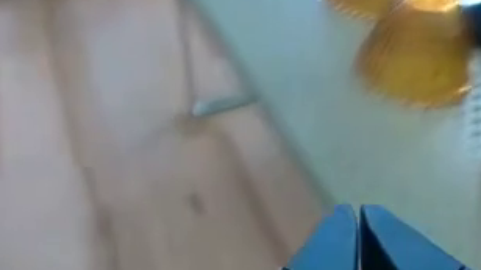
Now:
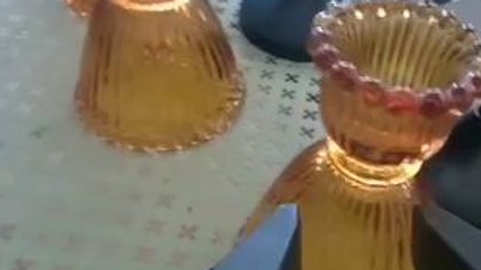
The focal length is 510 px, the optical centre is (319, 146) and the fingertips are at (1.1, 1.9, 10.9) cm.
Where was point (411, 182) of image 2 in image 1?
out of view
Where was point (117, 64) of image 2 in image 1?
[402, 46]
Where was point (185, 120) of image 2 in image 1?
[440, 89]
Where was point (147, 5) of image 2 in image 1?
[433, 7]
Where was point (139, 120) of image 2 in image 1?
[411, 86]
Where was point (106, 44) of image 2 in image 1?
[394, 31]
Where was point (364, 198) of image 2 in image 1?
out of view
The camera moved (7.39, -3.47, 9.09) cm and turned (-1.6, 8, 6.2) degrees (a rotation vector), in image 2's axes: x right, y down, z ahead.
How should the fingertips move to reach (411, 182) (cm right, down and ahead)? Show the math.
Match in image 1: out of view, so can't triangulate
Depth by eye ≈ 11.8 cm
Right of the camera = (x - centre x) × depth / focal length = (411 - 319) × 11.8 / 510 = 2.1 cm
Down from the camera = (y - centre y) × depth / focal length = (182 - 146) × 11.8 / 510 = 0.8 cm
Offset = (right, down, depth) - fingertips = (2.1, 0.8, 11.8) - (1.1, 1.9, 10.9) = (1.0, -1.1, 0.9) cm
Is that point where the fingertips would close? maybe
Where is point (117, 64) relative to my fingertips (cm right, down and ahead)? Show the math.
Match in image 1: (402, 46)
Lens distortion: small
Without the rotation = (402, 46) rotated by (1.6, -8, -6.2) degrees = (319, 28)
Disparity in x = 319 - 117 = 202 px
Pixels from centre = 319 - 319 = 0 px
Depth = (focal length × move right - pixels from centre × move ahead) / disparity = (510 × 7.39 - 0 × 9.09) / 202 = (3768.9 - 0) / 202 = 3768.9 / 202 = 18.7 cm
Right of the camera = (x - centre x) × depth / focal length = (117 - 319) × 18.7 / 510 = -7.4 cm
Down from the camera = (y - centre y) × depth / focal length = (64 - 146) × 18.7 / 510 = -3.0 cm
Offset = (right, down, depth) - fingertips = (-7.4, -3.0, 18.7) - (1.1, 1.9, 10.9) = (-8.5, -4.9, 7.8) cm
Is that point where the fingertips would close? no
